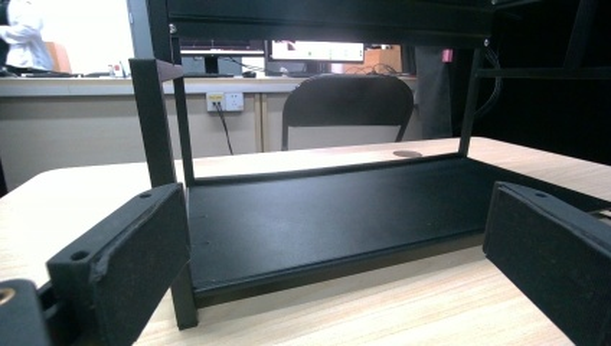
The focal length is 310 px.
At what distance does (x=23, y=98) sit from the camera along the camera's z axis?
48.77 inches

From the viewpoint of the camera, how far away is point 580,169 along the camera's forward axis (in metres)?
0.529

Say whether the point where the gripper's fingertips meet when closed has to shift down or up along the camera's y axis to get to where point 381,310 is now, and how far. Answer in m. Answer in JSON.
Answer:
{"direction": "down", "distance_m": 0.086}

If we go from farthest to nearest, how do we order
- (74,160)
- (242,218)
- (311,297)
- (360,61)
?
(360,61)
(74,160)
(242,218)
(311,297)

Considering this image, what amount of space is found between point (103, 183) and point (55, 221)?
0.125 m

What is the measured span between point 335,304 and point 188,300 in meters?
0.098

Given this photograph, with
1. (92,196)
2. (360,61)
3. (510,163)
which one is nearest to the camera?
(92,196)

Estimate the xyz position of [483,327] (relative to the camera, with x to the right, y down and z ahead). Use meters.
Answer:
(0.114, 0.099, 0.199)

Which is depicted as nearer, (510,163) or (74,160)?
(510,163)

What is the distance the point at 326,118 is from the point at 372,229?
2.920ft

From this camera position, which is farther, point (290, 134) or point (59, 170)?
point (290, 134)

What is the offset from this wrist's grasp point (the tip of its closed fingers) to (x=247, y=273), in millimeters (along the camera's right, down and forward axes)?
(-51, 62, 107)

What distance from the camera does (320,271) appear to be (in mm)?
226

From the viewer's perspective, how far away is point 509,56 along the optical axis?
54.21 inches

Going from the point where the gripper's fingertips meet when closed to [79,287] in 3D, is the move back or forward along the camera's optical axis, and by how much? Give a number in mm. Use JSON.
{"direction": "back", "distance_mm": 59}

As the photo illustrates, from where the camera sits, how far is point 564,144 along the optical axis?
1214 millimetres

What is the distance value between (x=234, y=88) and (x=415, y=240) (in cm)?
142.2

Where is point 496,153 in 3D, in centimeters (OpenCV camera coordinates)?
(38.4, -4.1, 62.7)

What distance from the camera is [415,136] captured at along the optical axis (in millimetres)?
1782

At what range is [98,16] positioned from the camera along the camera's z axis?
8.249 feet

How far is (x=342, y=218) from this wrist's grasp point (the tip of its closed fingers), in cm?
19.6

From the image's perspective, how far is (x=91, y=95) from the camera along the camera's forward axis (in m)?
1.324

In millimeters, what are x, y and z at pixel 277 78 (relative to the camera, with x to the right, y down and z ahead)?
(-142, -481, 1581)

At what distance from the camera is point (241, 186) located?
1.297 feet

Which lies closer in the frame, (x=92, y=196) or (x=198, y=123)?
(x=92, y=196)

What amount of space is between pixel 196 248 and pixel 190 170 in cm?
17.6

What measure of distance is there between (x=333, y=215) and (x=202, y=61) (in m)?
1.805
